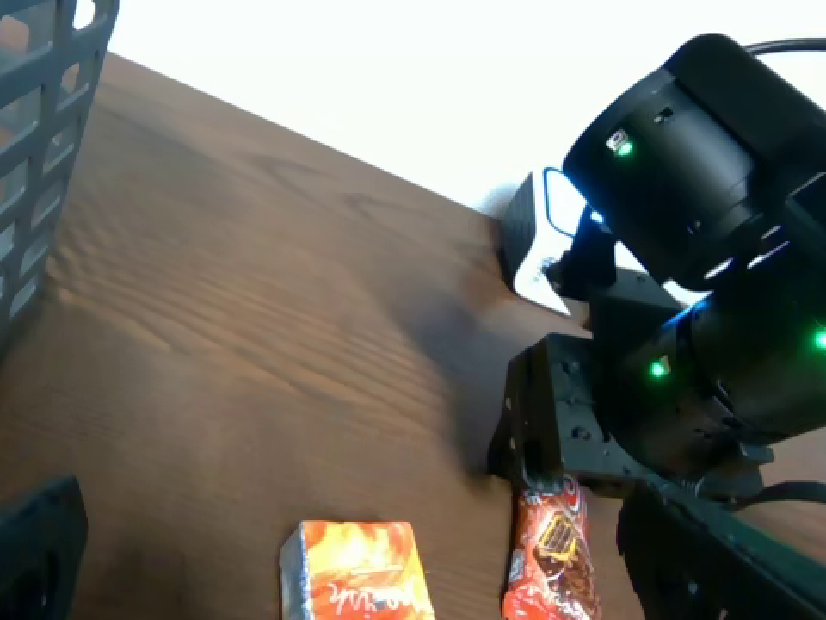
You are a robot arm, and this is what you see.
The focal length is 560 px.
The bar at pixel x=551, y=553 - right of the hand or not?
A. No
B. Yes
B. Yes
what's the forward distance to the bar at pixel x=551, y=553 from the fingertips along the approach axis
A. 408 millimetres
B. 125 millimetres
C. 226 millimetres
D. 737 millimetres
B. 125 millimetres
